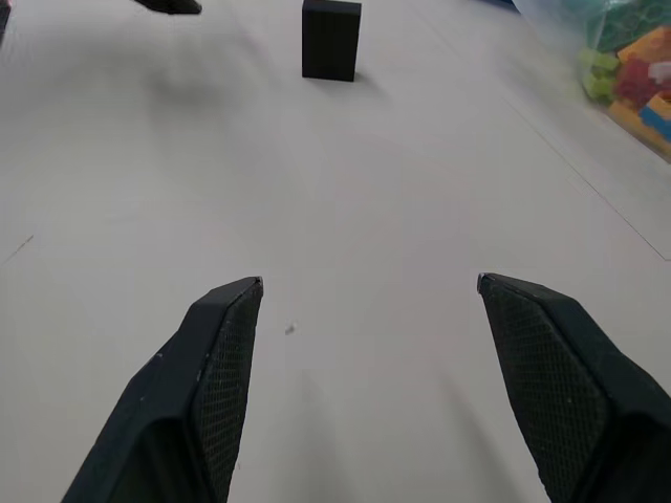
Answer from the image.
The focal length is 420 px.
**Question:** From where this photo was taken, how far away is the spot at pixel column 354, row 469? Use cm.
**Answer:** Its depth is about 14.4 cm.

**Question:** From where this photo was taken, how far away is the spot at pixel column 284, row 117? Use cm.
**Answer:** Its depth is about 29.9 cm.

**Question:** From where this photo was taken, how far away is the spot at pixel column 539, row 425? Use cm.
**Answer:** Its depth is about 7.4 cm.

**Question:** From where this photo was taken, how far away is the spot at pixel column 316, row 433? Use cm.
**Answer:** Its depth is about 14.9 cm.

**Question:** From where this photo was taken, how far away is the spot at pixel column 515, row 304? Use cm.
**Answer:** Its depth is about 8.5 cm.

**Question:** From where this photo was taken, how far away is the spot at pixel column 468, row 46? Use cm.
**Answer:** Its depth is about 40.7 cm.

